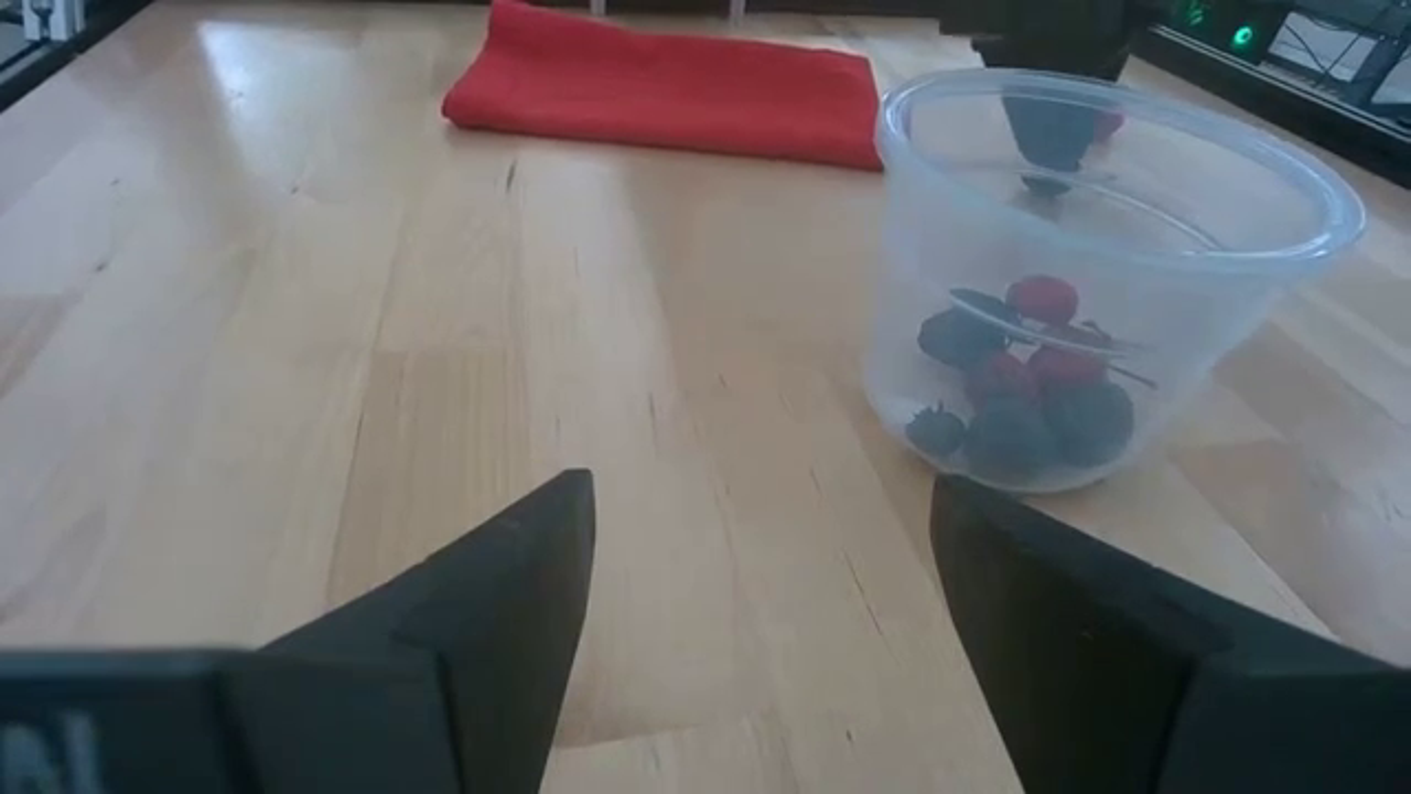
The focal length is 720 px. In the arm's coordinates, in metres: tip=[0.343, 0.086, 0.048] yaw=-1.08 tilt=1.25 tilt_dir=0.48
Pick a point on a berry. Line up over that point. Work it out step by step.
Berry: pixel (1090, 415)
Spot straight below the gripper: (745, 730)
Gap right in the image ≈ 0.088 m
Gap up in the image ≈ 0.067 m
Image right, in the arm's axes = (cos(yaw), sin(yaw)) = (cos(-1.08), sin(-1.08)) = (0.471, -0.882)
Image up, in the arm's axes = (-sin(yaw), cos(yaw)) = (0.882, 0.471)
Move = gap right * image right + gap up * image up = 0.088 * (0.471, -0.882) + 0.067 * (0.882, 0.471) = (0.101, -0.046) m
New position = tip + move = (0.343, 0.086) + (0.101, -0.046) = (0.444, 0.040) m
Distance to move = sqrt(0.101^2 + (-0.046)^2) = 0.111 m
Lined up before moving (within 0.02 m)? 0.111 >= 0.02, so no
